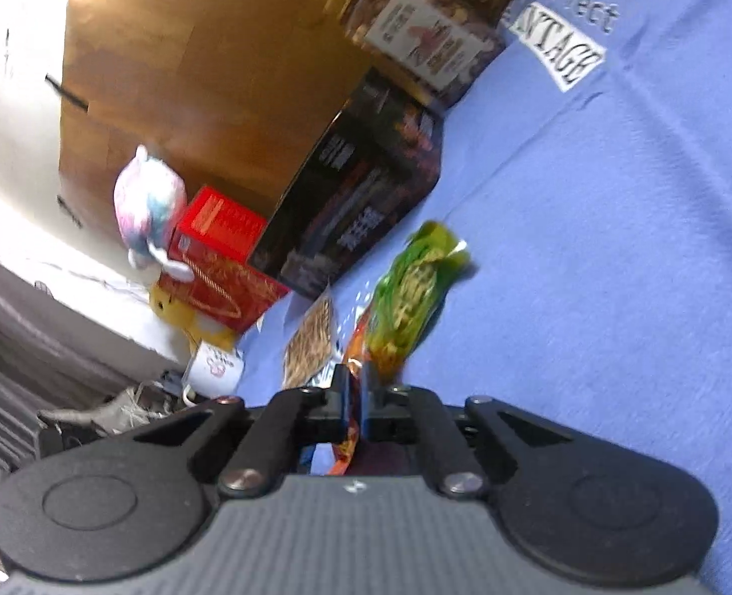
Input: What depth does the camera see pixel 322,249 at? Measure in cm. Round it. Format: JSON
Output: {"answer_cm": 32}
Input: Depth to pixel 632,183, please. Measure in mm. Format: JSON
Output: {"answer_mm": 97}
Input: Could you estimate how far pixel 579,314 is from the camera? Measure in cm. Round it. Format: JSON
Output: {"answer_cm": 10}
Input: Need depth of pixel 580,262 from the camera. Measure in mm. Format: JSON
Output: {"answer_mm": 110}
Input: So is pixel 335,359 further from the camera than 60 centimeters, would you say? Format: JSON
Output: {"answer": false}
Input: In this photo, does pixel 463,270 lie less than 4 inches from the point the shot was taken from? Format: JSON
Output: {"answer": false}
